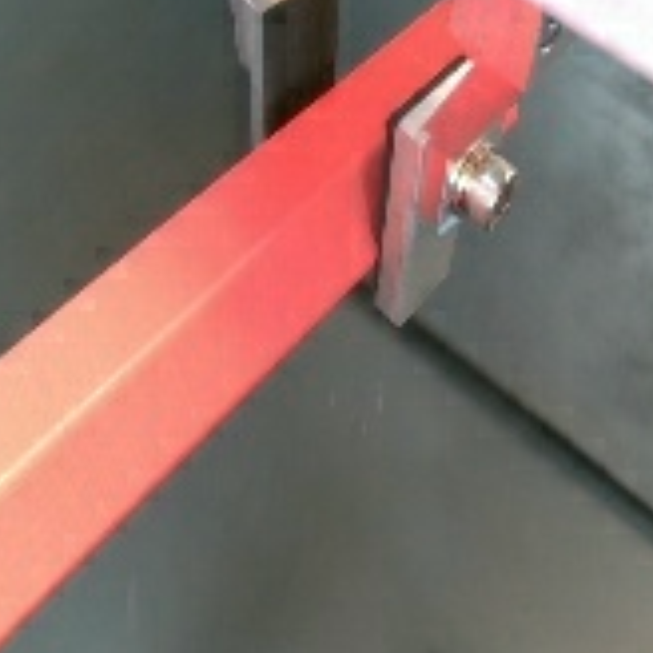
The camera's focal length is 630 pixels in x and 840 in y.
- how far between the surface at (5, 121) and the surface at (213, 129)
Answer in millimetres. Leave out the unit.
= 114
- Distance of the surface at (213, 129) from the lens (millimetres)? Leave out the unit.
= 367
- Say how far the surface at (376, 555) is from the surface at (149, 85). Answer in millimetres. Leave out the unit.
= 221
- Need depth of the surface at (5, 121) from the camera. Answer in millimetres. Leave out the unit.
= 294
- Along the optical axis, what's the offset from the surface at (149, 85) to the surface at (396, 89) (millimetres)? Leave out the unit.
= -193
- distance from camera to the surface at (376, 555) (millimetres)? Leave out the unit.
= 289
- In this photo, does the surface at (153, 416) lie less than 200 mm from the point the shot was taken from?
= Yes
